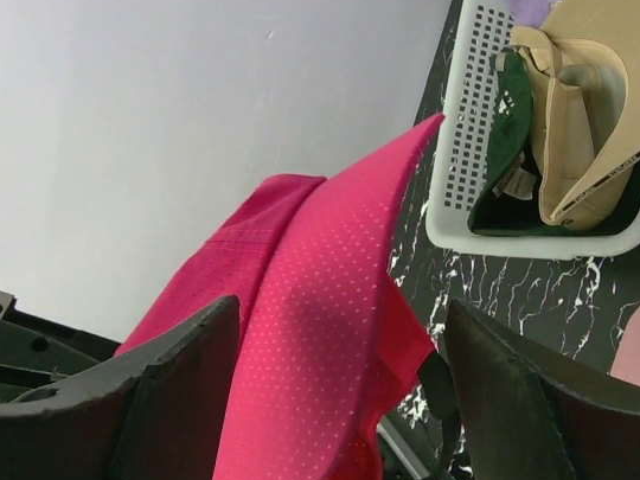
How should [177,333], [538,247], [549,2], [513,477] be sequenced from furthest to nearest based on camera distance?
1. [549,2]
2. [538,247]
3. [177,333]
4. [513,477]

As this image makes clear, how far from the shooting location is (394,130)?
2.696 ft

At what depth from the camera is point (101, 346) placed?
0.821ft

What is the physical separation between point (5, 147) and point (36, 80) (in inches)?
4.01

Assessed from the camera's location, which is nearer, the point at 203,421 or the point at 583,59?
the point at 203,421

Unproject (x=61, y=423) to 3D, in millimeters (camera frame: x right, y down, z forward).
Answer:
(-32, 23, 58)

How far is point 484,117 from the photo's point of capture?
538mm

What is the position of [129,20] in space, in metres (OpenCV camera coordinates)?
(-0.265, -0.306, 0.659)

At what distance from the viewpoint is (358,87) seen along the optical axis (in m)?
0.782

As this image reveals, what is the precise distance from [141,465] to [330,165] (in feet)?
2.440

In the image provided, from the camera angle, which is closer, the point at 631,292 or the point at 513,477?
the point at 513,477

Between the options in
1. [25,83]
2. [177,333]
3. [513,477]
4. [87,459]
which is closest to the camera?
[87,459]

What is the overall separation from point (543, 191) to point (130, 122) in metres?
0.577

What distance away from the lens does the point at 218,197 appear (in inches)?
29.86

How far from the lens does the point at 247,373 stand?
0.149 meters

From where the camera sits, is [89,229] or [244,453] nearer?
[244,453]

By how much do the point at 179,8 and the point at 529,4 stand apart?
18.79 inches

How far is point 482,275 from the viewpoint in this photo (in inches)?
22.84

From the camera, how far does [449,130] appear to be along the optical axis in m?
0.533

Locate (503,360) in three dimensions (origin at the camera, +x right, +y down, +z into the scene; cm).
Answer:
(3.7, 2.4, 9.1)

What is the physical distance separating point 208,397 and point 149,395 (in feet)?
0.115

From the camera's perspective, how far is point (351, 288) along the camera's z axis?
13.5 centimetres

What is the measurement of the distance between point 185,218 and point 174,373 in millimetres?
685
